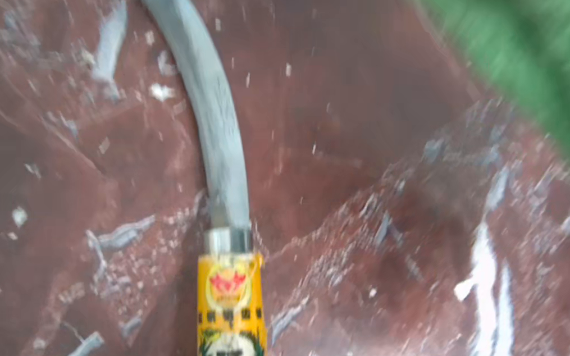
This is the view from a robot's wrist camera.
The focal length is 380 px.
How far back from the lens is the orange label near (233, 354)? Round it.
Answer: 10 cm
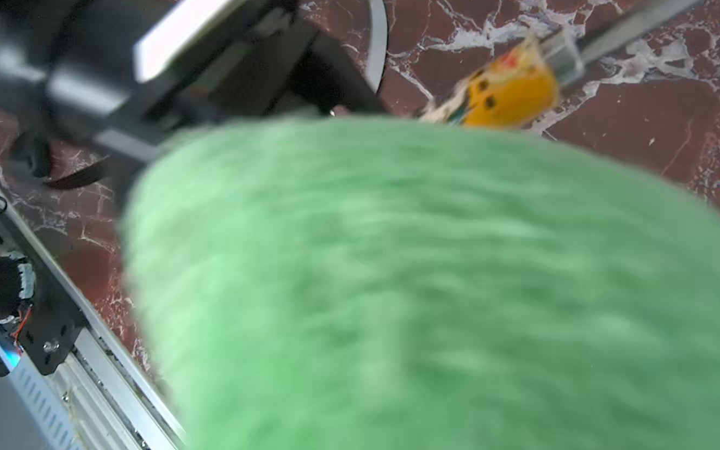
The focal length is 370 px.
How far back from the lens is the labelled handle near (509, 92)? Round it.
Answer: 10 cm
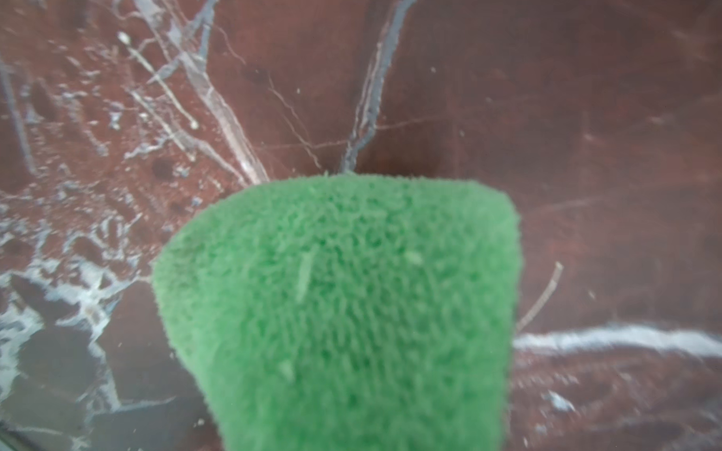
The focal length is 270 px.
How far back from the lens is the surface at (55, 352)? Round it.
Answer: 16 cm
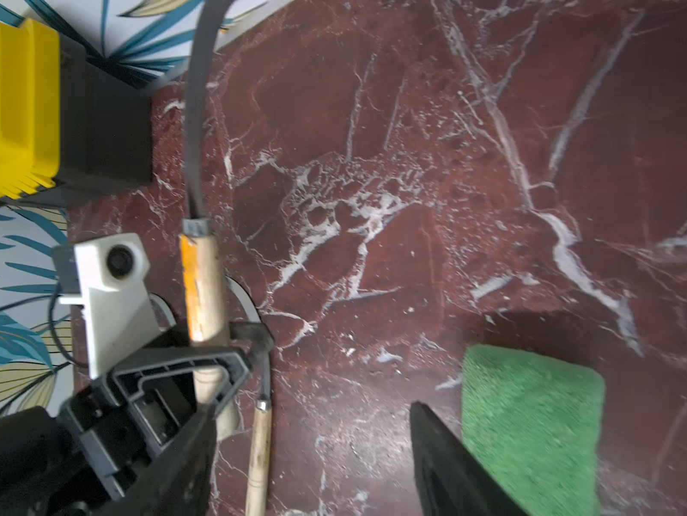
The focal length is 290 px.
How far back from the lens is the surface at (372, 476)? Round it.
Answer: 31 cm
